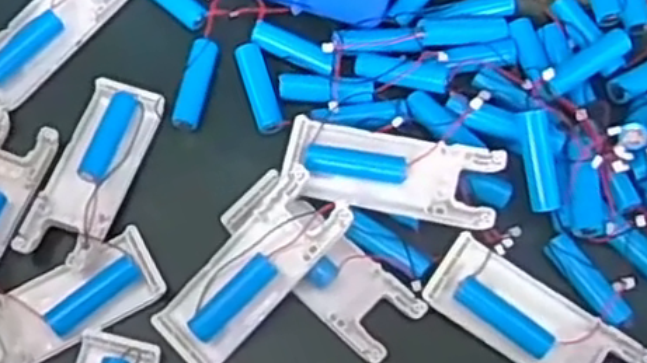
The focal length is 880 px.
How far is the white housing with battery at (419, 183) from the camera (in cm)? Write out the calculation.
Opposite edges: (281, 169), (496, 212)
Actual span ≈ 11.0 cm
Span in the image = √((496 - 281)² + (212 - 169)²) = 219 px
Depth = focal length × actual span / span in the image = 880 × 11.0 / 219 = 44.2 cm
